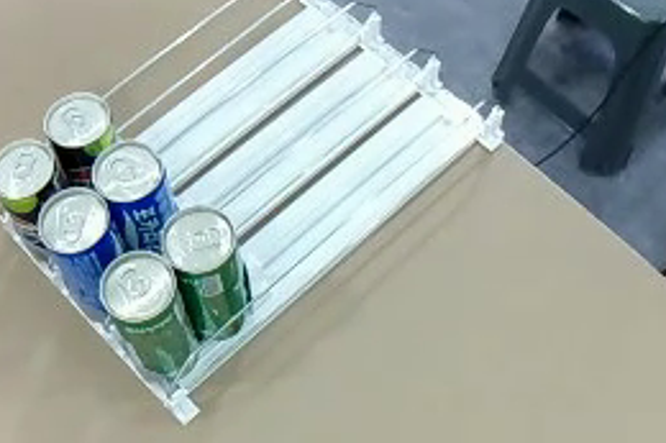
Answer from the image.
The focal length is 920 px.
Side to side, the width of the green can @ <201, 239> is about 1.8 inches.
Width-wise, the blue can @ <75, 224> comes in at 1.8 inches.
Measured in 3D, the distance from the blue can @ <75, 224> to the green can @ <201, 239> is 3.5 inches.
